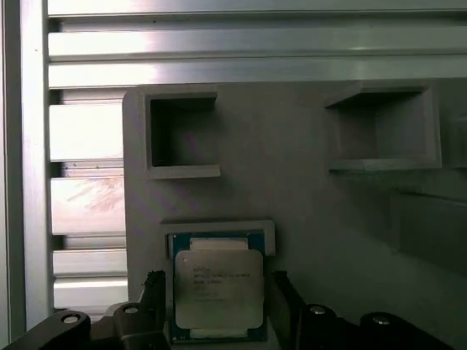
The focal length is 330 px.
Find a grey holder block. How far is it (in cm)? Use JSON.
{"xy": [384, 121], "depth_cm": 16.8}
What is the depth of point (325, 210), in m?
0.176
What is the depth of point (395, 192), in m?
0.177
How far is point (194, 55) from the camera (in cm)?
18.4
